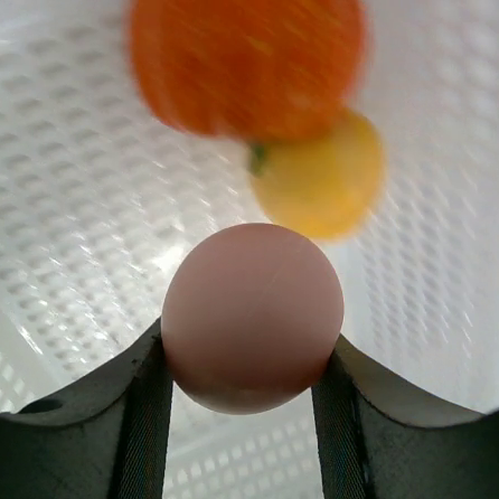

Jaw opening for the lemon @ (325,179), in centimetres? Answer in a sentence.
That'd be about 5.8 centimeters.
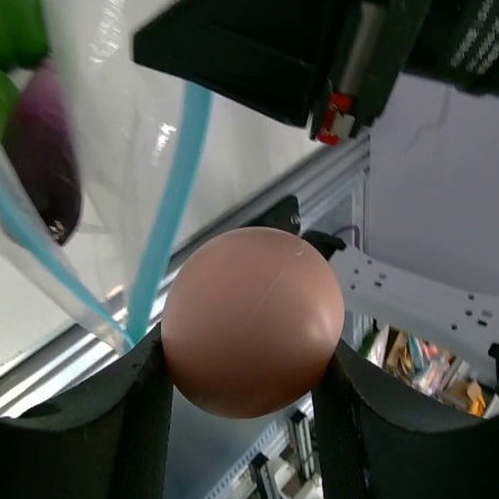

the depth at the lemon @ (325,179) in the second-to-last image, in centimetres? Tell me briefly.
Depth: 18.2 centimeters.
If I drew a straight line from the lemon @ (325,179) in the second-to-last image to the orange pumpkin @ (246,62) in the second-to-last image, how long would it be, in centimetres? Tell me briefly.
Just about 5.9 centimeters.
